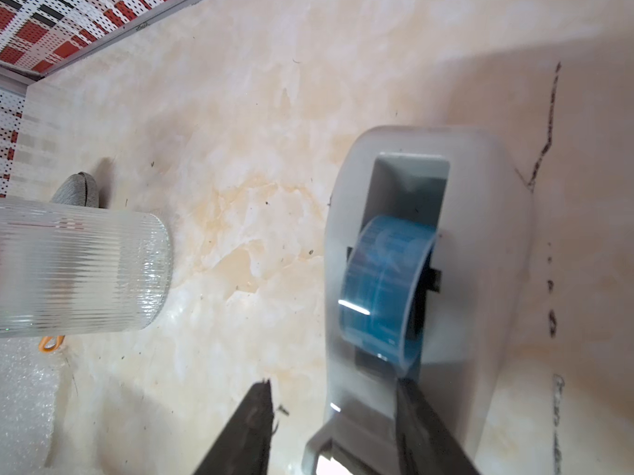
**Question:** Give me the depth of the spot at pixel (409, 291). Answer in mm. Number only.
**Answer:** 79

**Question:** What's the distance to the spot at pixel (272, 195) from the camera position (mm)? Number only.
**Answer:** 190

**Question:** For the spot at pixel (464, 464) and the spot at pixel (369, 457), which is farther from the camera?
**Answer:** spot at pixel (369, 457)

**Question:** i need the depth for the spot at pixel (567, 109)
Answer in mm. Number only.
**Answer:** 109

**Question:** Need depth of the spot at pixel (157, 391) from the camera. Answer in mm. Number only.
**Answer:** 234

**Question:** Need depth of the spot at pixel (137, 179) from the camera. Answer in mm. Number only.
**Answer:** 290

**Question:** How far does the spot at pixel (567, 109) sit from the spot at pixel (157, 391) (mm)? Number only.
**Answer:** 282

